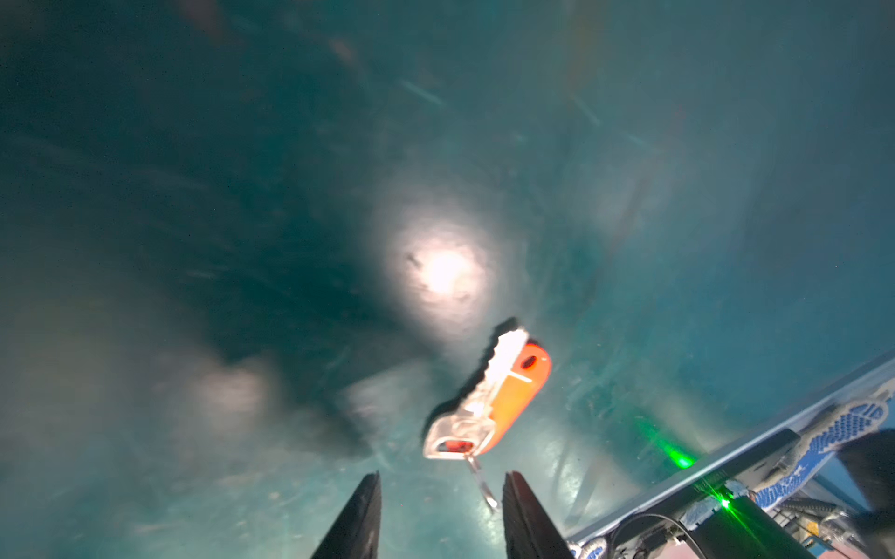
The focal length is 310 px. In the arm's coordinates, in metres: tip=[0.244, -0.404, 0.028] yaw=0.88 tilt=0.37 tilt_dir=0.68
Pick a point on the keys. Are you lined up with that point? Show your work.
Keys: at (488, 401)
Going straight down, the gripper lands at: (420, 444)
Error right in the image ≈ 0.024 m
Error up in the image ≈ 0.011 m
Image right, in the arm's axes = (cos(yaw), sin(yaw)) = (cos(0.88), sin(0.88)) = (0.637, 0.771)
Image up, in the arm's axes = (-sin(yaw), cos(yaw)) = (-0.771, 0.637)
Move = error right · image right + error up · image up = 0.024 · (0.637, 0.771) + 0.011 · (-0.771, 0.637) = (0.007, 0.026) m
Goal = tip + move = (0.244, -0.404) + (0.007, 0.026) = (0.251, -0.378) m
Length of the move = √(0.007² + 0.026²) = 0.027 m
Lined up (within 0.02 m)? 0.027 ≥ 0.02, so no
